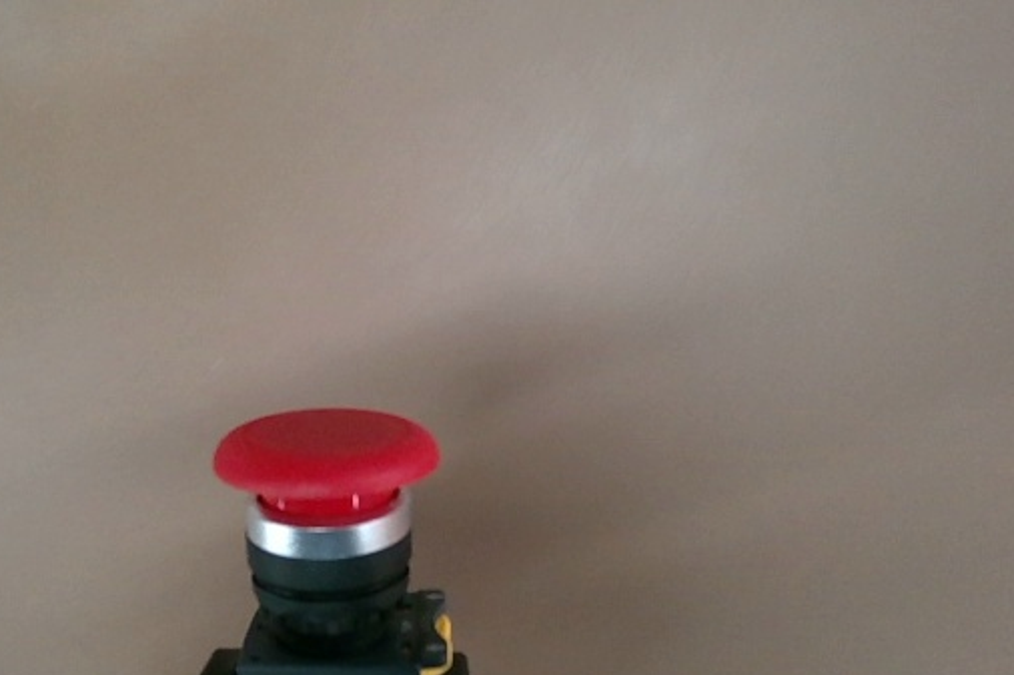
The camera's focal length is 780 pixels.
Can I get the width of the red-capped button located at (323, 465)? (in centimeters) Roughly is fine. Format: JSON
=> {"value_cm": 4}
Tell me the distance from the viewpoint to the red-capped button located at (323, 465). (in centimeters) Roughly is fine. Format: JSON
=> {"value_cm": 13}
